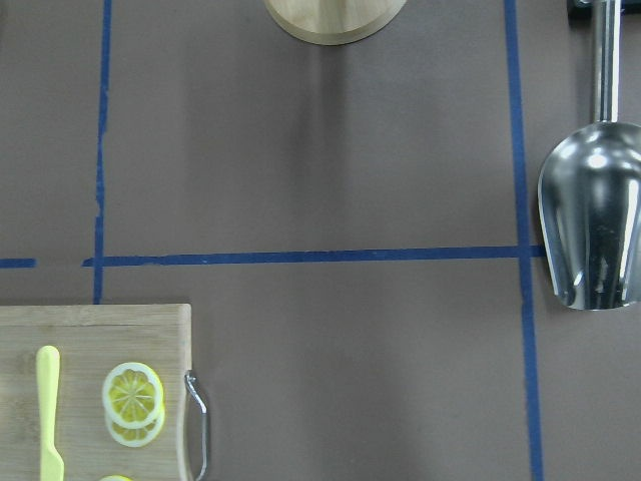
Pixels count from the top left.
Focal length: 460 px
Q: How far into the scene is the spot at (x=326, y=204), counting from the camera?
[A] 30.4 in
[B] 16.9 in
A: B
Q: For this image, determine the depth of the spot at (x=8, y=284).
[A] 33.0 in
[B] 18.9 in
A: B
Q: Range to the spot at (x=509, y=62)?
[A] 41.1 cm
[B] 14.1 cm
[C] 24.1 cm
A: A
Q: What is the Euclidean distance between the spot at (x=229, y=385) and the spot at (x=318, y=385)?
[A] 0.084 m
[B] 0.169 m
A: A
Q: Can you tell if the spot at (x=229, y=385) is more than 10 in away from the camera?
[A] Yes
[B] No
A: A
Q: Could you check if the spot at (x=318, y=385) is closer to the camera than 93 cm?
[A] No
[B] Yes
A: B
